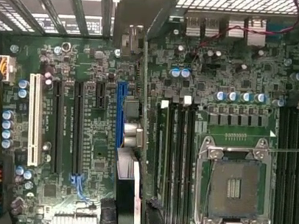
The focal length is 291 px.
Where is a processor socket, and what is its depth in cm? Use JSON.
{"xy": [231, 191], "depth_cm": 29.0}
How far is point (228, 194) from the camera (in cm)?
28.9
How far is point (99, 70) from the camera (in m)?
0.282
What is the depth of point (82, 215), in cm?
28.3
